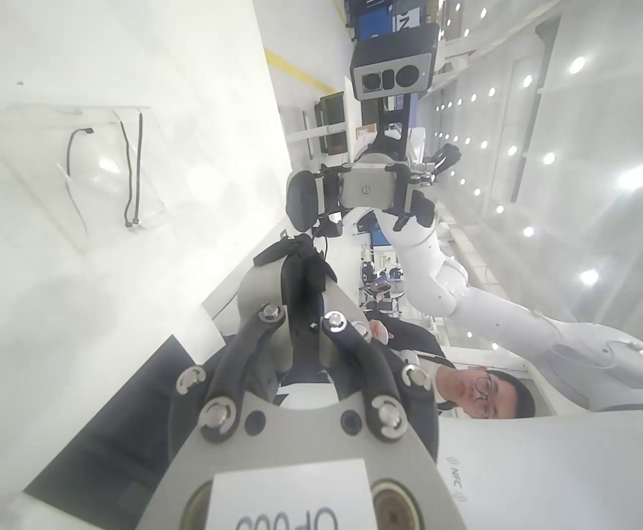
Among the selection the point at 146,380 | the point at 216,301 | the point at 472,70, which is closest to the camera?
the point at 146,380

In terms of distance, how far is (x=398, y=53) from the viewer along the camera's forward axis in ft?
0.58

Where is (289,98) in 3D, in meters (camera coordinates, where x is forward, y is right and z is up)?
(2.083, -0.187, 1.534)

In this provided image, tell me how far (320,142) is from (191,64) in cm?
274.5

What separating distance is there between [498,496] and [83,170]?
498 mm

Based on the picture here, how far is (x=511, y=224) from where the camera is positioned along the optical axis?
15.352ft

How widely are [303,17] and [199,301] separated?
11.336 ft

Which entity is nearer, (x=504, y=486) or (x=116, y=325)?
(x=116, y=325)

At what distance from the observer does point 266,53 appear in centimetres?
175.2

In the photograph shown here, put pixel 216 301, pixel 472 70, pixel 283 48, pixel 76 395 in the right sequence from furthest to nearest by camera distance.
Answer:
1. pixel 472 70
2. pixel 283 48
3. pixel 216 301
4. pixel 76 395

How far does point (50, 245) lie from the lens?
167mm

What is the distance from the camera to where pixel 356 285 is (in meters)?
4.39

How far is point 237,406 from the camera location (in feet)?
0.20

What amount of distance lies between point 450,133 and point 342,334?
7.06m

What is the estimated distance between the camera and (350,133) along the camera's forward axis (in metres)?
1.66

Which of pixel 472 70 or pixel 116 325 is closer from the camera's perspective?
pixel 116 325

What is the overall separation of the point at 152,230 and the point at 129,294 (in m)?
0.07

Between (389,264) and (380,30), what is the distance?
4.57 metres

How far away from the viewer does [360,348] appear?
8.0 centimetres

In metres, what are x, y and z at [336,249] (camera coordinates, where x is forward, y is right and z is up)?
(3.339, 0.406, 0.206)

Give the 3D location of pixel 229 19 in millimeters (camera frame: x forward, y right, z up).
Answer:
(358, -127, 389)

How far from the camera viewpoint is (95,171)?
0.633ft

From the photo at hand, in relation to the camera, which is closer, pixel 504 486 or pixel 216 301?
pixel 504 486
